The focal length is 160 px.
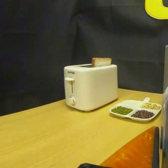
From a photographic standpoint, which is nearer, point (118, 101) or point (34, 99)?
point (118, 101)

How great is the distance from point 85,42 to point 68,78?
537 millimetres

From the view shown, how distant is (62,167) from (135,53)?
77.0 centimetres

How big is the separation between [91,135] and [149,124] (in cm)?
16.9

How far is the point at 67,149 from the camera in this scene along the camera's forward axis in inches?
14.13

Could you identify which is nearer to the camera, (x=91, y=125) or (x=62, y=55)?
(x=91, y=125)

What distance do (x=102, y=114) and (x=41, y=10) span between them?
0.764 meters

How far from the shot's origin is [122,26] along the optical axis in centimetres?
88.7

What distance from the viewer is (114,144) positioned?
355 mm

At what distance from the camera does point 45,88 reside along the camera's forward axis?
0.983 metres

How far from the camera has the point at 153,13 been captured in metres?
0.760

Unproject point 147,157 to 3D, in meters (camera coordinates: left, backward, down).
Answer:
(-0.034, -0.089, 0.055)

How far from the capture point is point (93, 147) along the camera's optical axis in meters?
0.353

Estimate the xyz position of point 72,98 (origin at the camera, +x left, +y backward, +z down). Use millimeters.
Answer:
(45, -602, 61)

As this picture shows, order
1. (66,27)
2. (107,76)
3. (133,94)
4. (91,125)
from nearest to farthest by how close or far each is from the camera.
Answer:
(91,125) → (107,76) → (133,94) → (66,27)

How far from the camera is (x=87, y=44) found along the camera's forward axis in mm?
1030

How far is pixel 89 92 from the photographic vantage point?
1.882ft
